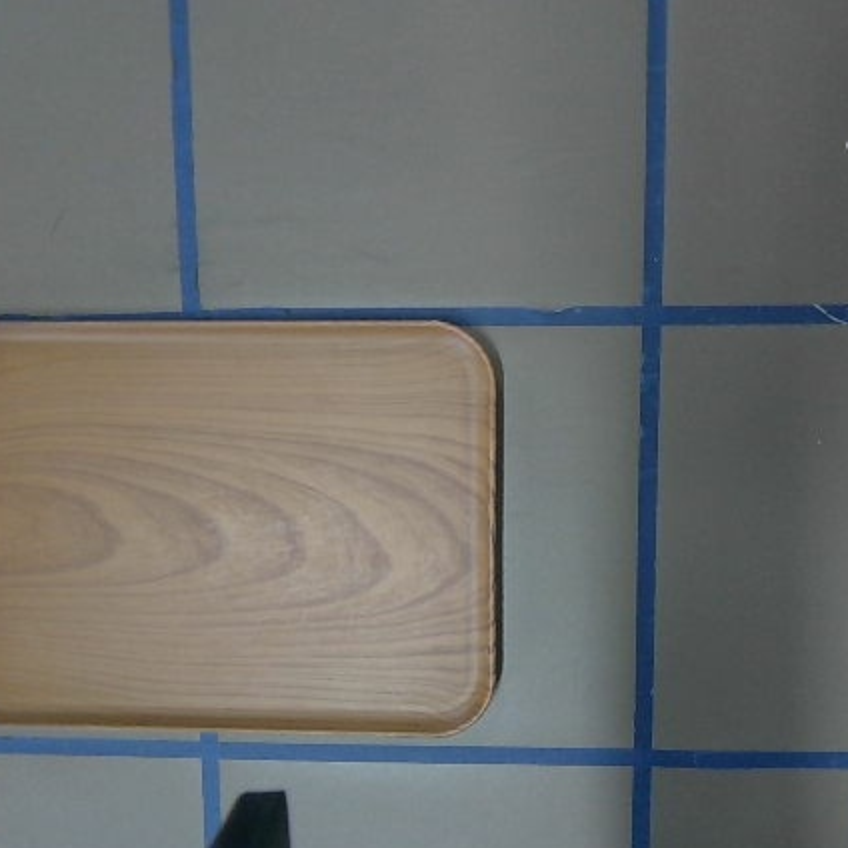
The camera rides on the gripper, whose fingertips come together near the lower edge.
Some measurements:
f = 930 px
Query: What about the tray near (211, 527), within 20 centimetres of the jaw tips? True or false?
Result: false
